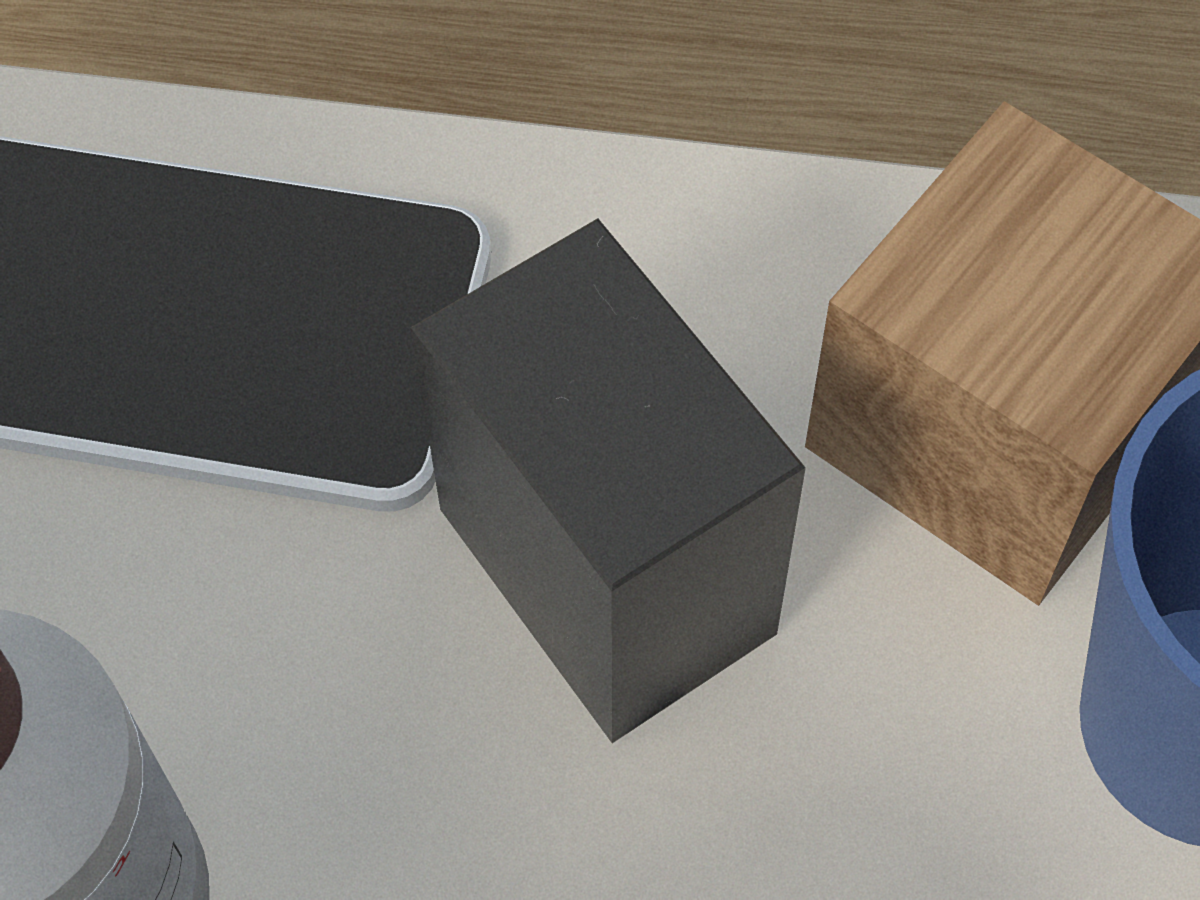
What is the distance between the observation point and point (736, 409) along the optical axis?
0.363 meters

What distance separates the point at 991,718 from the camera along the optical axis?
1.360 feet

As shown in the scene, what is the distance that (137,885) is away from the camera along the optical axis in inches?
13.79

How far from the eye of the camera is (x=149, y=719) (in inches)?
16.36

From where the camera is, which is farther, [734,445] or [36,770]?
[734,445]

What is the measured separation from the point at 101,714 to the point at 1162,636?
0.164m

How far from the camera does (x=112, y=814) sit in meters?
0.329

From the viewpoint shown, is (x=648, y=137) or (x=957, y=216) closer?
(x=957, y=216)

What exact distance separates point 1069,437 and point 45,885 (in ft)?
0.613

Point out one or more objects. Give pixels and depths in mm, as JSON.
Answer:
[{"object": "cube", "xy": [1009, 348], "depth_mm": 387}]

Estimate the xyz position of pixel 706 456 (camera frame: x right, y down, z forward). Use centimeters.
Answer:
(1.8, 0.1, 35.9)

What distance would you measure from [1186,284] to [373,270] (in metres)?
0.166

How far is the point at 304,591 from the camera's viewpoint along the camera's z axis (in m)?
0.428

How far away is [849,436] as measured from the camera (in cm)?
42.6

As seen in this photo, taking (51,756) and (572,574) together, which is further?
(572,574)

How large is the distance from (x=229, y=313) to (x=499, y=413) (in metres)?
0.107

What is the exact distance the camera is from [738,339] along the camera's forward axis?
454 millimetres

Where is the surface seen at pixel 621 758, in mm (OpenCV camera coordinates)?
(4, 59, 411)
